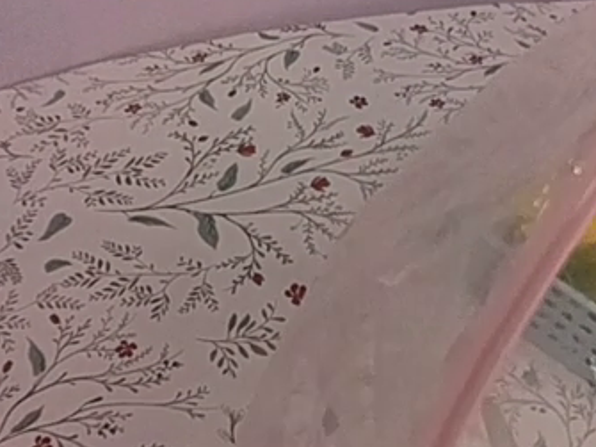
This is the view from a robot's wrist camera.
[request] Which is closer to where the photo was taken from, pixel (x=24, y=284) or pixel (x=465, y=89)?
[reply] pixel (x=24, y=284)
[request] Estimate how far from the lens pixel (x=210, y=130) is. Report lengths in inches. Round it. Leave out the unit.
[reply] 21
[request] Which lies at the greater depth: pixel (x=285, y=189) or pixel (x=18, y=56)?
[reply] pixel (x=18, y=56)
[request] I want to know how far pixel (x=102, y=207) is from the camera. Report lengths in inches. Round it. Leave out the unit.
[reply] 19
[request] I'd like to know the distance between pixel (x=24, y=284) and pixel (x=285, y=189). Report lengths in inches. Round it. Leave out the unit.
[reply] 9
